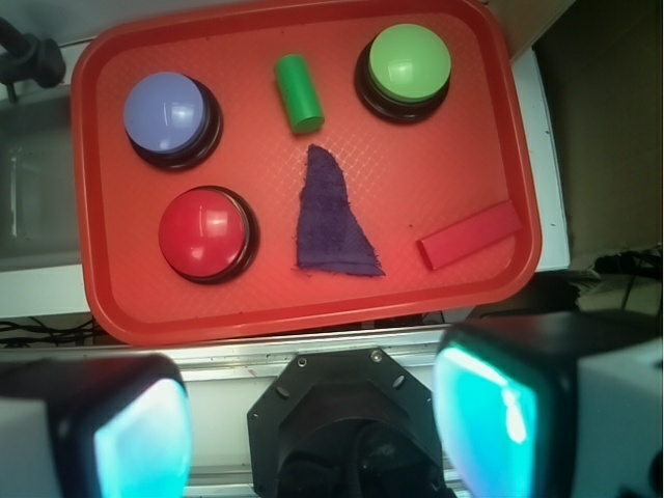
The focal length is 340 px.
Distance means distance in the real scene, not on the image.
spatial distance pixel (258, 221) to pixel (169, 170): 9.6cm
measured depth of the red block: 29.8cm
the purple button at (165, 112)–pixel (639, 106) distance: 38.1cm
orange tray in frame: Yes
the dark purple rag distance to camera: 29.0cm
